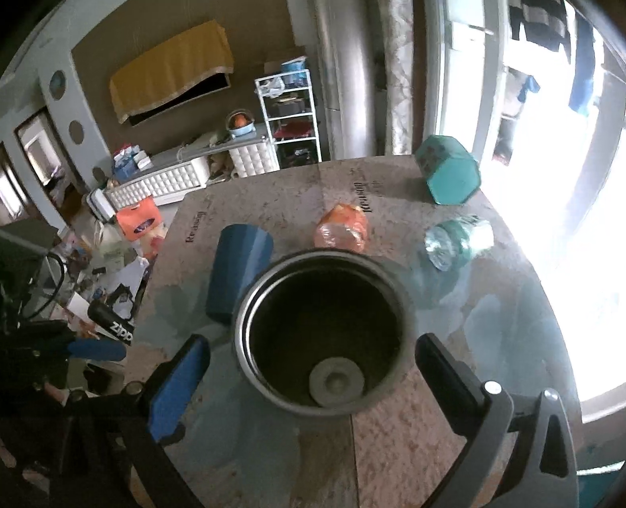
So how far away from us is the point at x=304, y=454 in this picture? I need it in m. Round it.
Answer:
0.18 m
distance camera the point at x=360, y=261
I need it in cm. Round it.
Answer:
11 cm
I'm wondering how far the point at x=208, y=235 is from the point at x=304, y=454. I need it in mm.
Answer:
370 mm
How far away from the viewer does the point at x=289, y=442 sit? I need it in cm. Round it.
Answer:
19 cm
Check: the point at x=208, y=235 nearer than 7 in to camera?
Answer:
No
